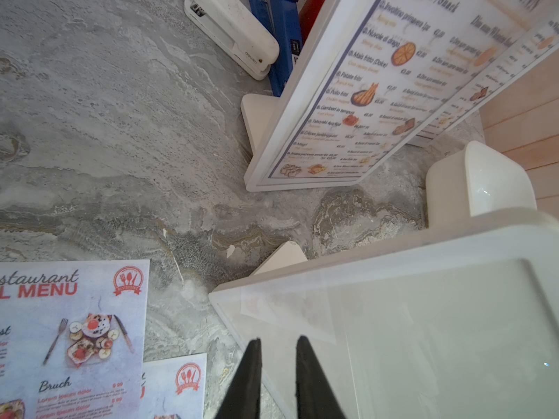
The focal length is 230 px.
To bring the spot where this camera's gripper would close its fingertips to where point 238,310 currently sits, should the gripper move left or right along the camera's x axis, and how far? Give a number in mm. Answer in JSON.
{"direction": "left", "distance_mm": 33}

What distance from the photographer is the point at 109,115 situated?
20.4 cm

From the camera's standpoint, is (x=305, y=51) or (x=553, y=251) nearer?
(x=553, y=251)

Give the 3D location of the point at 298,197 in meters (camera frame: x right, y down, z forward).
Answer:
(0.022, -0.012, 0.277)

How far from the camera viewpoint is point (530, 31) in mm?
164

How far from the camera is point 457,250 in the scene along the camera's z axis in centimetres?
7.6

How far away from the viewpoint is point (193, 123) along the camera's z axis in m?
0.237

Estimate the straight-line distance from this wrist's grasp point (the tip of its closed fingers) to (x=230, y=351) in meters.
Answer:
0.145

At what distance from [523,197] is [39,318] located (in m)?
0.678

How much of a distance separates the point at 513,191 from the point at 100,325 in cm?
63.5

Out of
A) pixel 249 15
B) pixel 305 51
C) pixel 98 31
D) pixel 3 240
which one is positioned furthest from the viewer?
pixel 249 15

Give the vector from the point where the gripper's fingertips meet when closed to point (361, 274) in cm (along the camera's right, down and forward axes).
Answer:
(3.7, -2.5, 1.0)

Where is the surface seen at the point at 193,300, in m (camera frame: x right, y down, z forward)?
(-0.076, 0.076, 0.207)

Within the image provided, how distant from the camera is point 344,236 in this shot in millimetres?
300

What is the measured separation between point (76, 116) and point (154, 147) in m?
0.059

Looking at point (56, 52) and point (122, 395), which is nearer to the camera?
point (122, 395)

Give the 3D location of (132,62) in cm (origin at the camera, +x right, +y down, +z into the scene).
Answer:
(-13.7, -12.8, 22.1)

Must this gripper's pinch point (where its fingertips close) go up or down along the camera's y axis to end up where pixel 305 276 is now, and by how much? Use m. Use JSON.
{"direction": "up", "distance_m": 0.019}

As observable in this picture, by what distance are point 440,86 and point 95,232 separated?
29.2cm

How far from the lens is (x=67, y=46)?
0.653 ft

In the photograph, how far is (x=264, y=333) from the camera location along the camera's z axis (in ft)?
0.603

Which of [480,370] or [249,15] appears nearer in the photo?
[480,370]

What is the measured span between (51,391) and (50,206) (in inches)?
4.77

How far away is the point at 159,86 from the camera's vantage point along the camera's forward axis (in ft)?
0.747

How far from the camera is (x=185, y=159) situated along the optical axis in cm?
22.6

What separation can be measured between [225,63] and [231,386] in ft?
0.937

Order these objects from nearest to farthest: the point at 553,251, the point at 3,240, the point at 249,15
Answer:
1. the point at 553,251
2. the point at 3,240
3. the point at 249,15
